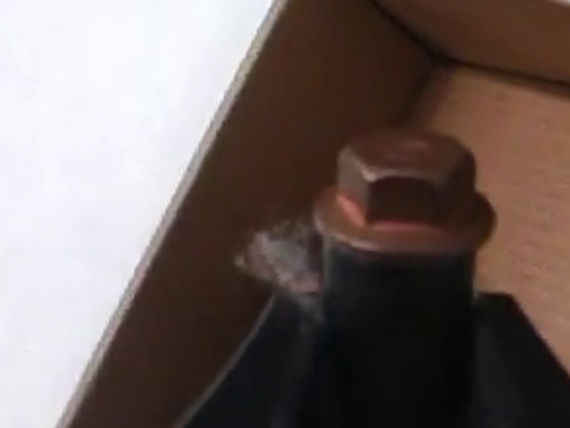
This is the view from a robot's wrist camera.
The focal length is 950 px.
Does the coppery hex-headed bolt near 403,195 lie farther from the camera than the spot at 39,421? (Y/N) N.
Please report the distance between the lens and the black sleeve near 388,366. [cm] About 10.7 cm from the camera.
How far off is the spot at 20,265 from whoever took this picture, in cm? Close to 29.4 cm.
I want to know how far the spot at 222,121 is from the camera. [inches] About 7.6 in.
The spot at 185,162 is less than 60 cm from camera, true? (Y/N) Y.
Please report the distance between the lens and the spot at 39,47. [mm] Looks like 334 mm.
